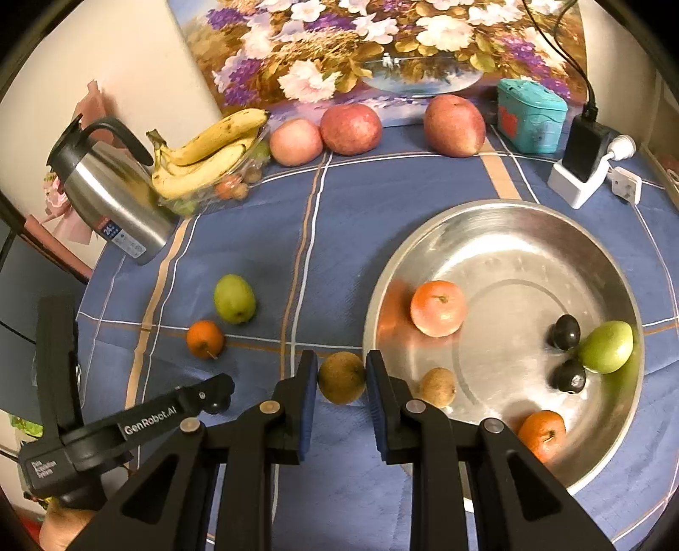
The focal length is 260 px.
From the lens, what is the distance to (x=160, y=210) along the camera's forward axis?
1.088 ft

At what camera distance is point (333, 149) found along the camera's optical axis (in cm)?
29.9

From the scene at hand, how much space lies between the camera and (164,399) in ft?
0.336

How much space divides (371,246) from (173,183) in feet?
0.978

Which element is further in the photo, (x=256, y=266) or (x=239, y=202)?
(x=239, y=202)

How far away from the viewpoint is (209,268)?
283mm

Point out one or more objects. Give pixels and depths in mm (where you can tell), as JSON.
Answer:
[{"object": "plain cream wall", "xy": [106, 63]}, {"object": "brown fruit", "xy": [341, 382], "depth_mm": 117}]

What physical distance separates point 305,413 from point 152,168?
0.436 meters

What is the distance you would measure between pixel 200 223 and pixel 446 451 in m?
0.391

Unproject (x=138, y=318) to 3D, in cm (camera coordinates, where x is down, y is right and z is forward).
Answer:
(4.0, -28.9, 29.3)

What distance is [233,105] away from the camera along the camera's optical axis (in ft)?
0.996

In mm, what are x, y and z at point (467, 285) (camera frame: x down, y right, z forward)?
(-4, 102, 189)

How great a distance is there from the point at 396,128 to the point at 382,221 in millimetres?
187

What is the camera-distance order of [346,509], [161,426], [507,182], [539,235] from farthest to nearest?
1. [507,182]
2. [539,235]
3. [346,509]
4. [161,426]

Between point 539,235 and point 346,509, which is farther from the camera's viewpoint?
point 539,235

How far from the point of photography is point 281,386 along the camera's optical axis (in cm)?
9.4

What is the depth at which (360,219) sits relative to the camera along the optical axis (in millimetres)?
247

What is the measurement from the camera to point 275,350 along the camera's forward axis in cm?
21.2
